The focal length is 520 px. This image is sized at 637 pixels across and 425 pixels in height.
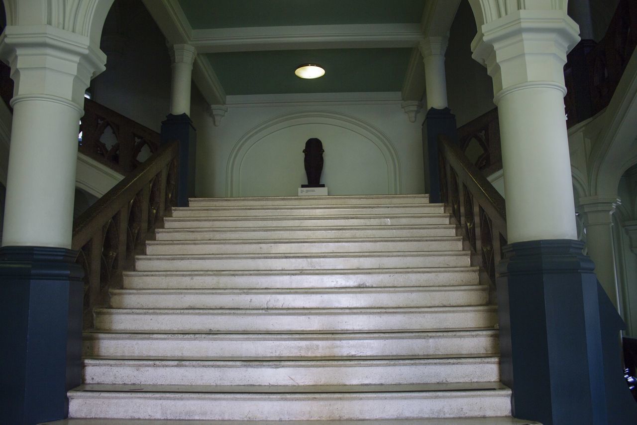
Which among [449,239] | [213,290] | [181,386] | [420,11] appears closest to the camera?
[181,386]

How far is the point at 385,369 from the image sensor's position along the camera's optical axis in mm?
3418

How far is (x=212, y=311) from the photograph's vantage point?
397cm

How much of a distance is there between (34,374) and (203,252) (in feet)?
7.20

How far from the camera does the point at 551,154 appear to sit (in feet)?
10.4

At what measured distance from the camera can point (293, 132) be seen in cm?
991

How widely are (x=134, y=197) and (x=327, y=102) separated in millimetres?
5426

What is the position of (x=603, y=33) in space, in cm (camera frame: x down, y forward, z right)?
(-352, 1012, 560)

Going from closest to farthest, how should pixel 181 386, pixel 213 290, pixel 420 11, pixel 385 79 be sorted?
pixel 181 386
pixel 213 290
pixel 420 11
pixel 385 79

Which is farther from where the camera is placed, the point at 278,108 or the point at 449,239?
the point at 278,108

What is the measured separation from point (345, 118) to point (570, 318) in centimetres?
733

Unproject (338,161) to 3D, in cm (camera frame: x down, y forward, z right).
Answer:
(-98, 984, 39)

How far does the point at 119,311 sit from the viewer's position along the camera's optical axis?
13.2ft

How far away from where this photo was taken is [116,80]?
404 inches

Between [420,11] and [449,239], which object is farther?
[420,11]

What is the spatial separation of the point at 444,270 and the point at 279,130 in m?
6.10

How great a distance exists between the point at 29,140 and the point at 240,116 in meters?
6.61

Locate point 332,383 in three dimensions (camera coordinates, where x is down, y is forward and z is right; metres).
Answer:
(1.12, 3.38, 0.09)

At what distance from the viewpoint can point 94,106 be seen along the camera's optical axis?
285 inches

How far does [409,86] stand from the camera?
28.7 ft

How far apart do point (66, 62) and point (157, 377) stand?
7.22 ft

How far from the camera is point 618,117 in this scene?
5742 mm

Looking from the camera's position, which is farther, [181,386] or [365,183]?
[365,183]
